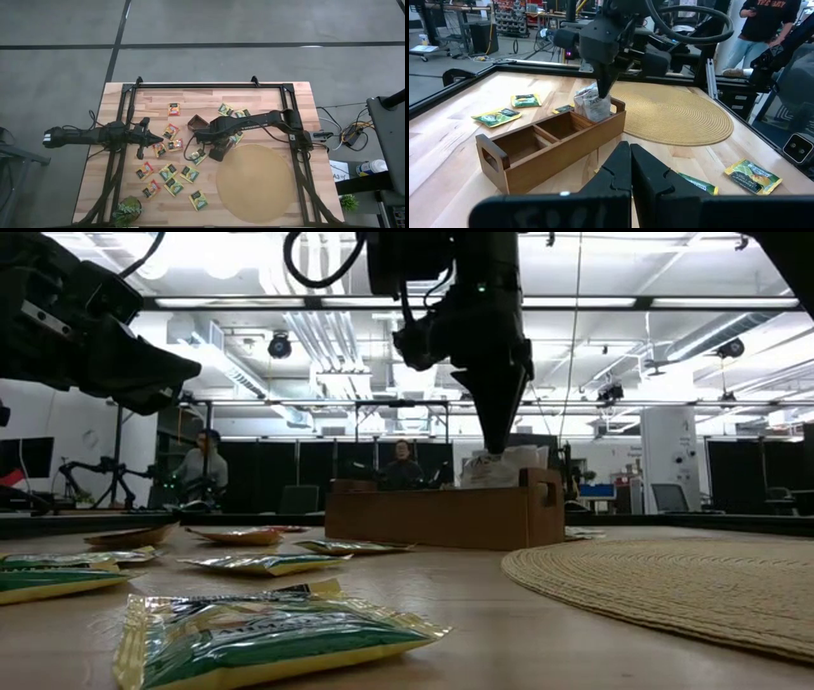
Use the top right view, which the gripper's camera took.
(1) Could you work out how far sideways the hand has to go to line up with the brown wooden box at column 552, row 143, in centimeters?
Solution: 10.2 to the left
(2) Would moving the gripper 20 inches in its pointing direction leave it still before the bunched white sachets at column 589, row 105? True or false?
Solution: False
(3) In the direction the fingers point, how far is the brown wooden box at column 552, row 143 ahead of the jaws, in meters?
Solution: 0.176
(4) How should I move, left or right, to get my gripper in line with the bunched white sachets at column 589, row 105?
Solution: left
